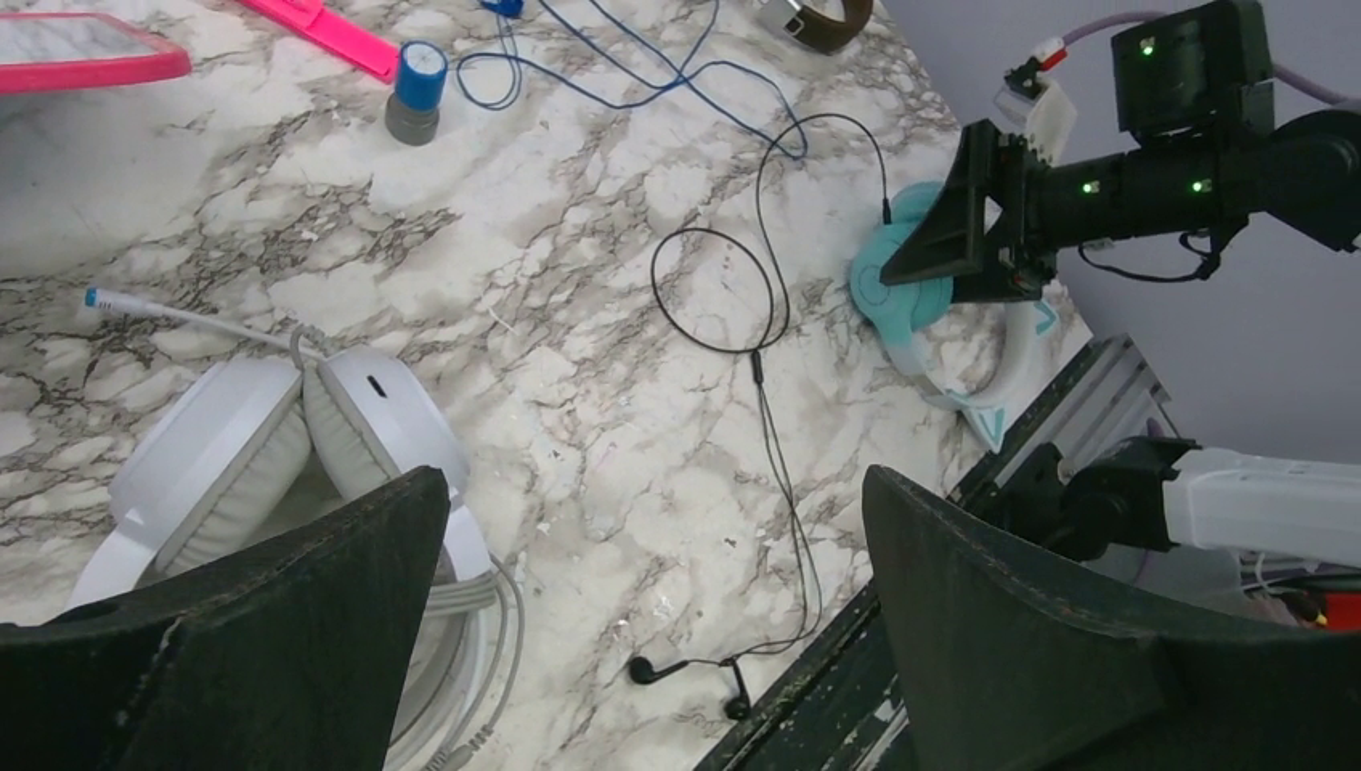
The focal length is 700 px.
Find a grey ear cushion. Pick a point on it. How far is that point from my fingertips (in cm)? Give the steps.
Where the fingertips would meet: pixel (653, 481), depth ≈ 14.9 cm
Grey ear cushion: pixel (361, 466), depth ≈ 29.9 cm
Ahead = object depth - fingertip depth = 29.9 - 14.9 = 15.0 cm
Right of the fingertips ≈ -13.3 cm
Down from the fingertips ≈ 1.3 cm
Distance = √(ahead² + right² + down²) = √(15.0² + (-13.3)² + 1.3²) = 20.1 cm
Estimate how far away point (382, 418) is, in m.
0.306
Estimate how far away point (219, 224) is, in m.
0.389
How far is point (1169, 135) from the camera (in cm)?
41.5
